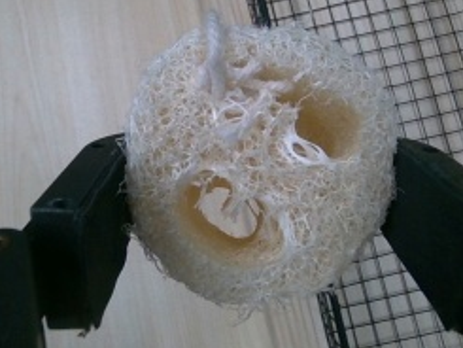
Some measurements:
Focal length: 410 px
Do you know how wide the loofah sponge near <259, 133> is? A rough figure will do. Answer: 5 cm
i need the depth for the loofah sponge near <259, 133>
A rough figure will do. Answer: 7 cm
